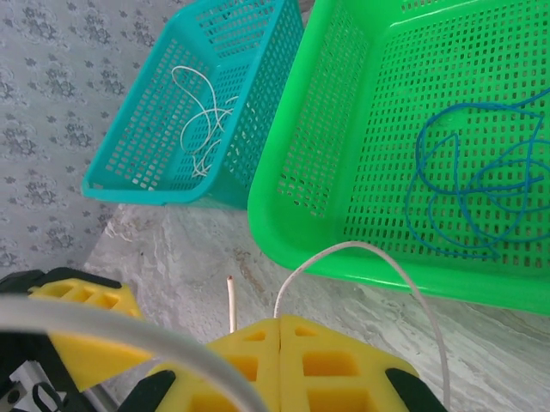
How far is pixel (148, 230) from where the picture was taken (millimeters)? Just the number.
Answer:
509
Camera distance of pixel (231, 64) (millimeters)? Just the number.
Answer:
583
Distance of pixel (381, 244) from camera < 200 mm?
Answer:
No.
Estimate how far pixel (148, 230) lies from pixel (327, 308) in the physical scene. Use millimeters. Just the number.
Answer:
319
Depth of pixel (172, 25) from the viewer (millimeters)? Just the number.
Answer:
548
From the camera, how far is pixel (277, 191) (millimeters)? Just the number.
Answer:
287
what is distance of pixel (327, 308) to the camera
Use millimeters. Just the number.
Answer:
309
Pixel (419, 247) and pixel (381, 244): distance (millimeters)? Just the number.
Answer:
33
